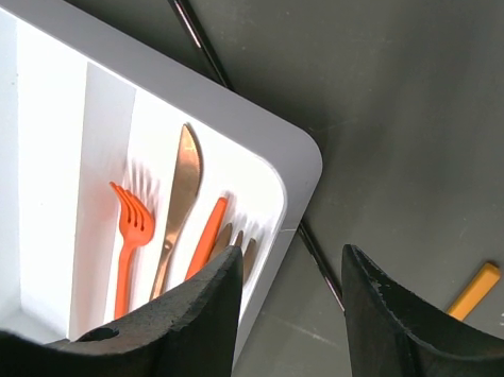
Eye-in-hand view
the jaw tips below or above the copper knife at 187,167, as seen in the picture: Below.
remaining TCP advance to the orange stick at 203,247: 4.1 cm.
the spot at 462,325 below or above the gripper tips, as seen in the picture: Below.
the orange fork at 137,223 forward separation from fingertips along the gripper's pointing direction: 6.1 cm.
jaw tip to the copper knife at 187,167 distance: 8.6 cm.
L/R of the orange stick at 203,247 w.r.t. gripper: Left.
